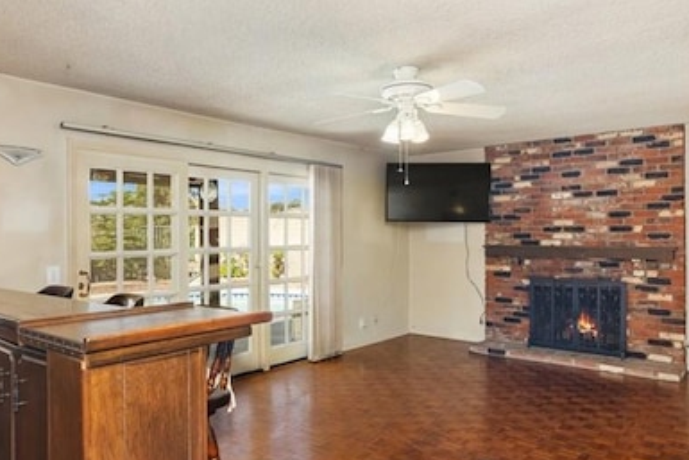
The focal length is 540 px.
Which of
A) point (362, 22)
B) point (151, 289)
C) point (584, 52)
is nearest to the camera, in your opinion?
point (362, 22)

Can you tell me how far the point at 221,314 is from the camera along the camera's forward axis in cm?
171

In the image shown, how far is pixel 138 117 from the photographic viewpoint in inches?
163

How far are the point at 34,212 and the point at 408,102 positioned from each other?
2.55m

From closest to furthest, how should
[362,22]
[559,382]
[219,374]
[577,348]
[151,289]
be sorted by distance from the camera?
[219,374], [362,22], [151,289], [559,382], [577,348]

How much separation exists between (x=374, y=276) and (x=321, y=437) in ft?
10.8

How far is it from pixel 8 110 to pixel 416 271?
514 centimetres

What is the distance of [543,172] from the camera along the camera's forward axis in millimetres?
6225

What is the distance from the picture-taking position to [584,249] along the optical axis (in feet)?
19.2

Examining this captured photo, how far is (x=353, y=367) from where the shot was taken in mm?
5409

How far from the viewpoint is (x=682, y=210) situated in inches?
215

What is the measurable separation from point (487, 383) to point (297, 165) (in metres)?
2.82

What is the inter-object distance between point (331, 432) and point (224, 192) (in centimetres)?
239

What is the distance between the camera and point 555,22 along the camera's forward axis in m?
2.74

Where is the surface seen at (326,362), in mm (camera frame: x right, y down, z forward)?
(-199, 1395, 5620)

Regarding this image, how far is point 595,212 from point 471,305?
5.78 feet

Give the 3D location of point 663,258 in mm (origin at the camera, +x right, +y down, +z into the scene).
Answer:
(3081, 289, 5496)

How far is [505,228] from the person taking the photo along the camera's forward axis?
6.48 metres

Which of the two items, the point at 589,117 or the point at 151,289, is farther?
the point at 589,117

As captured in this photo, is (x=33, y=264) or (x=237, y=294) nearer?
(x=33, y=264)

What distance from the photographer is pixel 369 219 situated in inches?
261

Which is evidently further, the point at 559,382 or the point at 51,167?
the point at 559,382

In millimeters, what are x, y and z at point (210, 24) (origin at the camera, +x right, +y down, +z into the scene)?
(-665, -1007, 2650)
